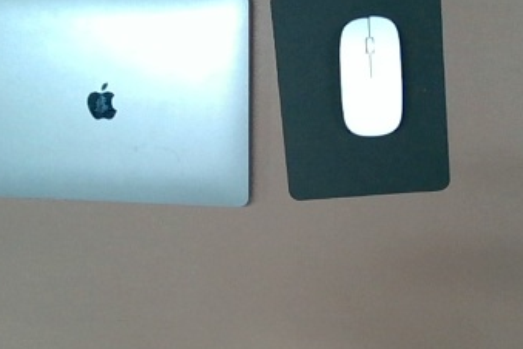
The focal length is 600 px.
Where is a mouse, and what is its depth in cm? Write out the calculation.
Position in the image: (372, 87)
Edges: (371, 16), (371, 136)
Size in pixels = 136 − 16 = 120 px
Physical size ≈ 11.3 cm
Distance from the camera = focal length × physical size ÷ size in pixels = 600 × 11.3 ÷ 120 = 56.5 cm
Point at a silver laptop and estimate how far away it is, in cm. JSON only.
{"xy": [101, 94], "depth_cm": 60.1}
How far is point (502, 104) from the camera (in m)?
0.587
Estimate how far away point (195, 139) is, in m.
0.603
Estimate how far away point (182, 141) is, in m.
0.604
